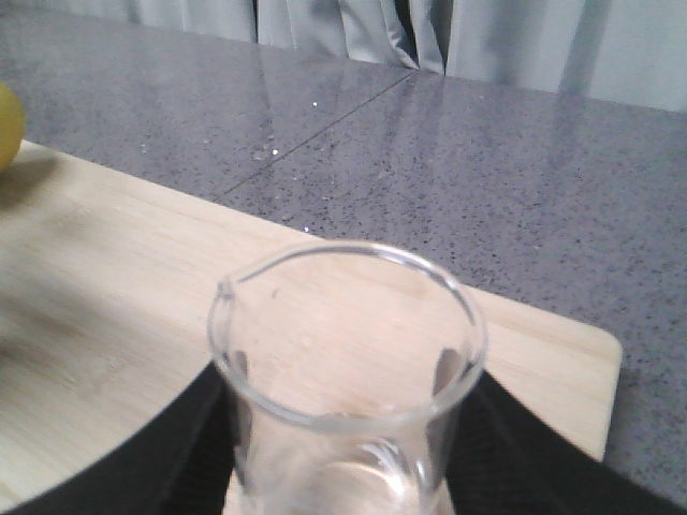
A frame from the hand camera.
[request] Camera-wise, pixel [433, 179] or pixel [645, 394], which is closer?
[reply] pixel [645, 394]
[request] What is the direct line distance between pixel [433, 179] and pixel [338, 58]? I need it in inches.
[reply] 11.0
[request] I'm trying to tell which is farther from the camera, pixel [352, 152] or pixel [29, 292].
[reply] pixel [352, 152]
